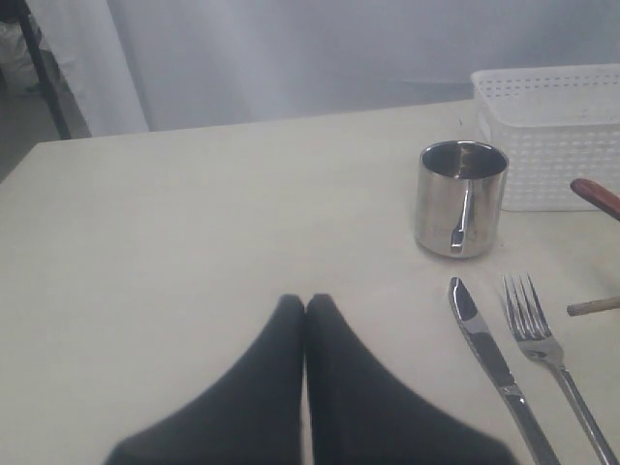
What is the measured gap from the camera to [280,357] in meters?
0.083

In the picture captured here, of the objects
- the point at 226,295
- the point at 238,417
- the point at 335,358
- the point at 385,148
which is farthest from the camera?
the point at 385,148

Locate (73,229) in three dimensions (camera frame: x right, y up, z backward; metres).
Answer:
(-0.247, -0.019, -0.505)

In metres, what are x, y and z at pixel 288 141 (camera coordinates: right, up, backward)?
(-0.027, 0.092, -0.636)

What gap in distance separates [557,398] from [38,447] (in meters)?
0.325

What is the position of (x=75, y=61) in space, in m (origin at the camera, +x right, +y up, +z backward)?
(-0.357, 0.229, -0.739)

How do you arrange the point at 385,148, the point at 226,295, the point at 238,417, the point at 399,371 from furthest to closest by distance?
1. the point at 385,148
2. the point at 226,295
3. the point at 399,371
4. the point at 238,417

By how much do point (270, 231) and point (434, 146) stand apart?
0.567 ft

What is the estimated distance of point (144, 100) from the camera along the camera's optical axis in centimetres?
80.7

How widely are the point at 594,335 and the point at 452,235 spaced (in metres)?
0.118

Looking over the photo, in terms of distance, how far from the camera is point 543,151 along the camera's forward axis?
1.366 feet

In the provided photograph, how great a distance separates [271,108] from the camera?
0.815 meters

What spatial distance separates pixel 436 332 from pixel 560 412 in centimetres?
8.8

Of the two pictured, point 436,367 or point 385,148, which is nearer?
point 436,367

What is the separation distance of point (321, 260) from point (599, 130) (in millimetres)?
256

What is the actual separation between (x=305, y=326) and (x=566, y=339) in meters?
0.300

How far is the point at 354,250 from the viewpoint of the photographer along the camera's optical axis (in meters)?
0.431

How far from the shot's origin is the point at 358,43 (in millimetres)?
761

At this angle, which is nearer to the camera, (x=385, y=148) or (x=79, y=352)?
(x=79, y=352)

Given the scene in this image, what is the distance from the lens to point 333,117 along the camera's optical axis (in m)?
0.691

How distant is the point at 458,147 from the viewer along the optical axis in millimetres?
423

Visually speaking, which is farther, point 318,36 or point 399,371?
point 318,36

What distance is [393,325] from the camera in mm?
353
